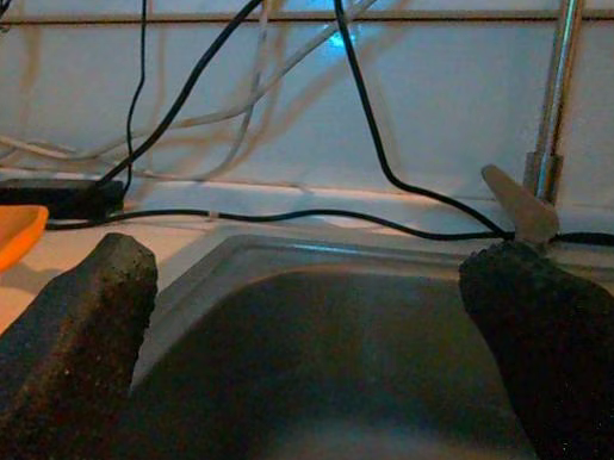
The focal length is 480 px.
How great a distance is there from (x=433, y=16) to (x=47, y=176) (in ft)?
1.43

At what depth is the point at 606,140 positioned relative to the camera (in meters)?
0.42

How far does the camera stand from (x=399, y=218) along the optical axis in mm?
463

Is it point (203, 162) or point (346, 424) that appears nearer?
point (346, 424)

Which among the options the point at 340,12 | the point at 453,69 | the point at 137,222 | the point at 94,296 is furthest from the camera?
the point at 137,222

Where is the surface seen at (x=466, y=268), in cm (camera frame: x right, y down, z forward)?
(3.3, 0.8, 10.2)

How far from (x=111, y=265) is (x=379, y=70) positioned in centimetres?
38.3

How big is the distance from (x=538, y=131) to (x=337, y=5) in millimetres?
194

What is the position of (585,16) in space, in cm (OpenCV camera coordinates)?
(21.5, -16.5, 37.7)

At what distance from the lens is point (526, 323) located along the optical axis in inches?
3.31

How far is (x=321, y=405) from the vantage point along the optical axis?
0.42 metres

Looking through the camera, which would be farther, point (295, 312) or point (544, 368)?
point (295, 312)

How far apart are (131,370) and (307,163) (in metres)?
0.40

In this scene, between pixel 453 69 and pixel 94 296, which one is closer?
pixel 94 296

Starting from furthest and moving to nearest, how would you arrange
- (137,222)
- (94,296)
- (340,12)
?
(137,222) > (340,12) > (94,296)

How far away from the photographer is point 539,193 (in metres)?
0.40

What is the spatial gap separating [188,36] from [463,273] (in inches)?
16.55

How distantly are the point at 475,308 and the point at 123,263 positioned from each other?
6.9cm

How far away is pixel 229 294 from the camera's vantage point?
355 mm

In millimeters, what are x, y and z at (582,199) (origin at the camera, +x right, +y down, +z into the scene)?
(246, -28, 442)

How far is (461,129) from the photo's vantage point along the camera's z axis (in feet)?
1.41

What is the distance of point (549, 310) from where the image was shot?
0.08 metres

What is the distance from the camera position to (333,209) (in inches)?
18.80
